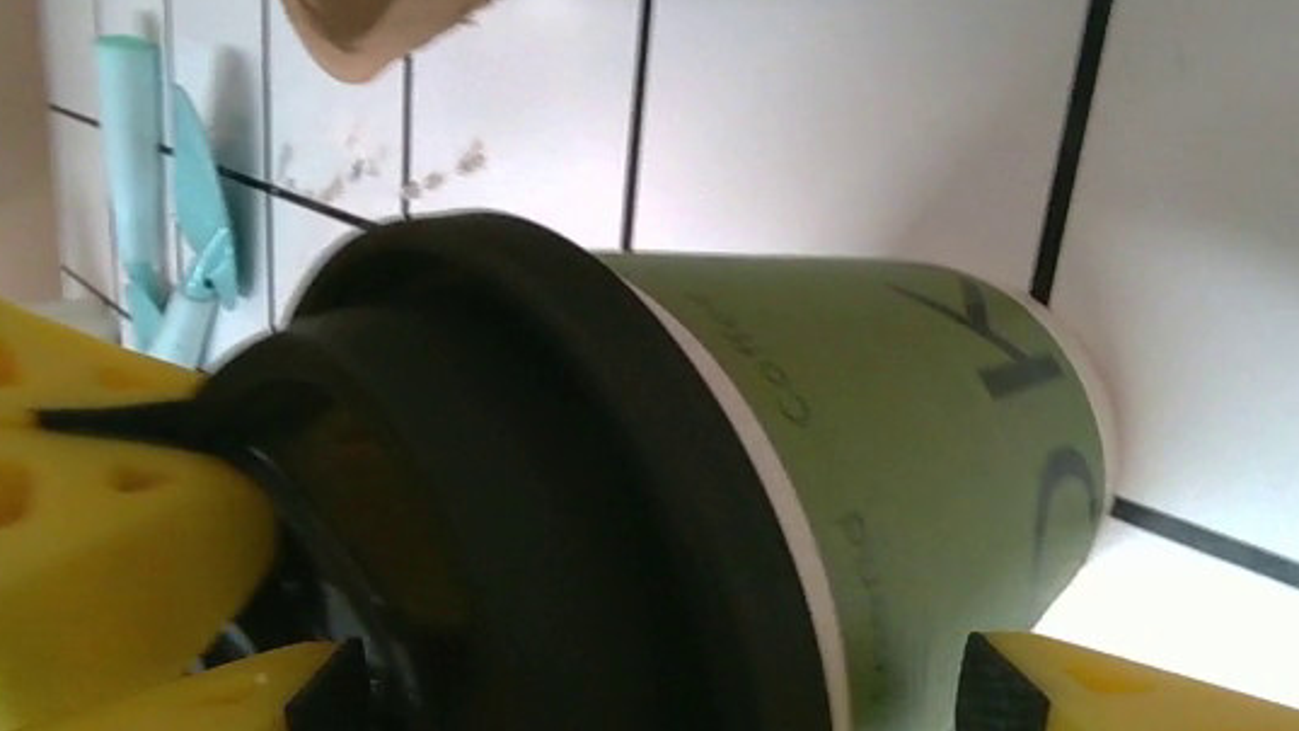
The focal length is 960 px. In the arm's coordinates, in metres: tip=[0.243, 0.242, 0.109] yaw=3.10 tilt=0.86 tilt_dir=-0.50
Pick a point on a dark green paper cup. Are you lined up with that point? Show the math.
Dark green paper cup: at (908, 446)
Spot straight below the gripper: (1077, 483)
Offset right in the picture ≈ 0.011 m, after correcting for the viewing angle (in raw pixels, the point is left of the landing spot)
Offset up in the picture ≈ 0.021 m
Picture right, in the arm's axes = (cos(yaw), sin(yaw)) = (cos(3.10), sin(3.10)) = (-0.999, 0.042)
Picture up, in the arm's axes = (-sin(yaw), cos(yaw)) = (-0.042, -0.999)
Move = offset right × picture right + offset up × picture up = 0.011 × (-0.999, 0.042) + 0.021 × (-0.042, -0.999) = (-0.012, -0.021) m
New position = tip + move = (0.243, 0.242) + (-0.012, -0.021) = (0.231, 0.221) m
Distance to move = √((-0.012)² + (-0.021)²) = 0.024 m
Lined up (within 0.02 m)? 0.024 ≥ 0.02, so no
